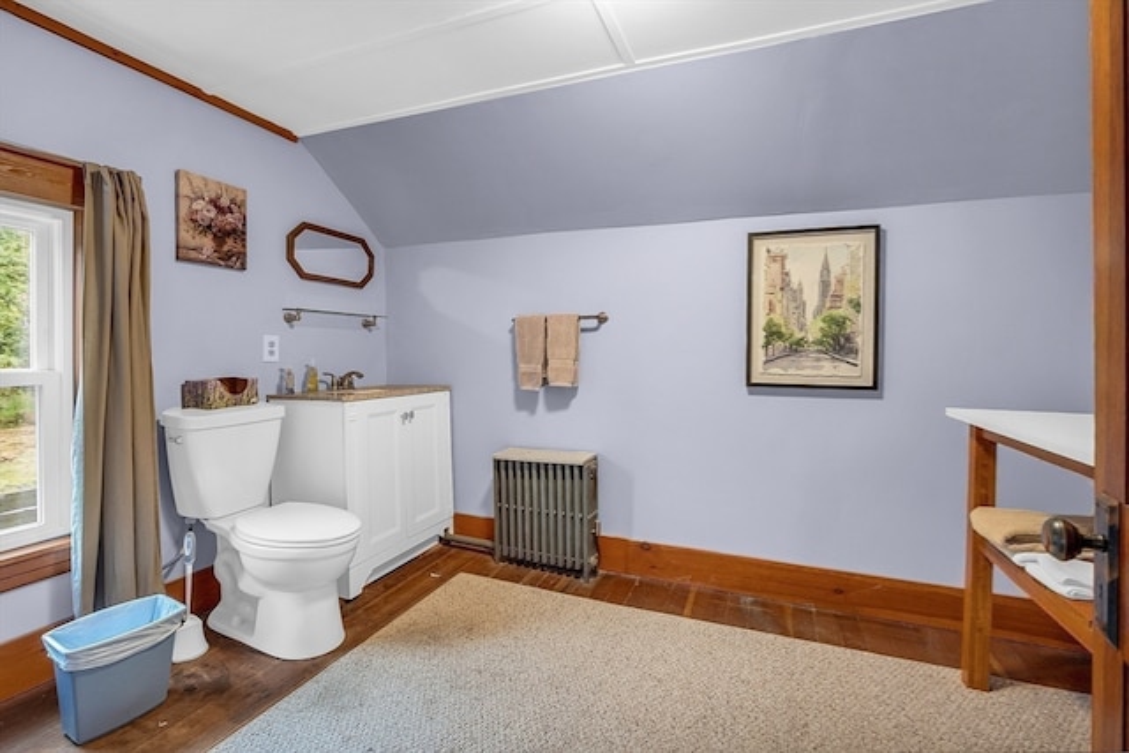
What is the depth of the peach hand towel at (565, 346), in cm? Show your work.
Endpoints: (563, 313), (562, 387)
True size ≈ 35.7 cm
Size in the image = √((563 - 562)² + (387 - 313)²) = 74 px
Focal length ≈ 540 px
Depth = focal length × true size / size in the image = 540 × 35.7 / 74 = 260.5 cm
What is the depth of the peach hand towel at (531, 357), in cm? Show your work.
Endpoints: (529, 315), (529, 390)
True size ≈ 37.3 cm
Size in the image = 390 - 315 = 75 px
Depth = focal length × true size / size in the image = 540 × 37.3 / 75 = 268.6 cm
